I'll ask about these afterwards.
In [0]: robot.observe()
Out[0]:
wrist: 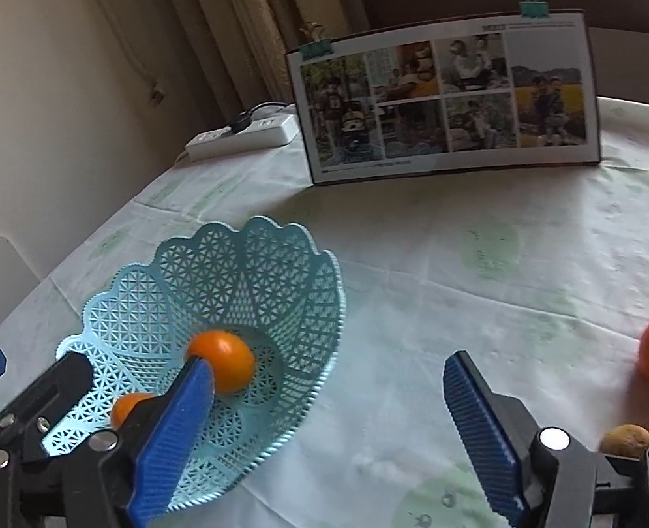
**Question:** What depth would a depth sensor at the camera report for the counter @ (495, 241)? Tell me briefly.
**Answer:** Around 273 millimetres.

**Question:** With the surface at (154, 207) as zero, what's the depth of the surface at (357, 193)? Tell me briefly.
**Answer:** Approximately -137 millimetres.

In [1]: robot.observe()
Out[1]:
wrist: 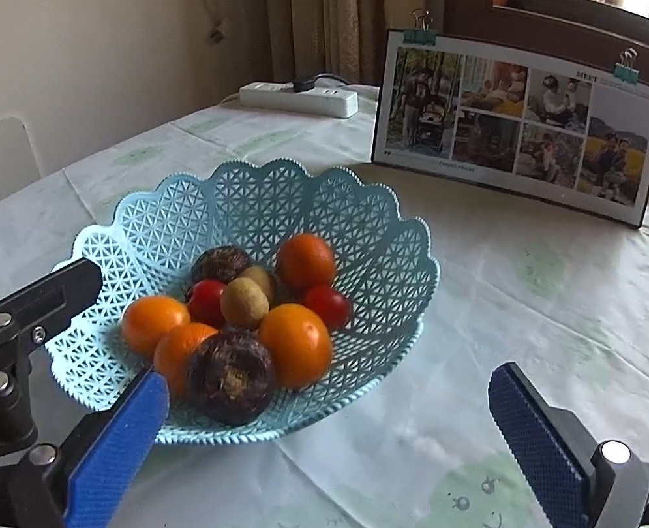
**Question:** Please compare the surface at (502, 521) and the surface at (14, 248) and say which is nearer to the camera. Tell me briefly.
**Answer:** The surface at (502, 521) sits closer.

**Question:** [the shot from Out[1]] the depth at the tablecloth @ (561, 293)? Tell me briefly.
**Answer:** 249 millimetres from the camera.

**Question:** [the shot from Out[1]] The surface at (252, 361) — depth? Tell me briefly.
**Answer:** 166 millimetres from the camera.

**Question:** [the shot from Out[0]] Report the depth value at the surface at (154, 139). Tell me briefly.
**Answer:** Approximately 847 millimetres.

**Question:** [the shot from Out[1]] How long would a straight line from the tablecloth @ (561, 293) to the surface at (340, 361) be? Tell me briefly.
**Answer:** Just about 169 millimetres.

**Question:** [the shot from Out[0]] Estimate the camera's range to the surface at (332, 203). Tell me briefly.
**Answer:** Roughly 377 millimetres from the viewpoint.

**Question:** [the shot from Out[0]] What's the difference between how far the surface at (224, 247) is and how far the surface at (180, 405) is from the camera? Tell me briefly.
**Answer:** Roughly 204 millimetres.

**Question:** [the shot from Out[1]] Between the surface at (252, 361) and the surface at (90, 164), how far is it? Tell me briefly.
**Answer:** Around 427 millimetres, point to point.

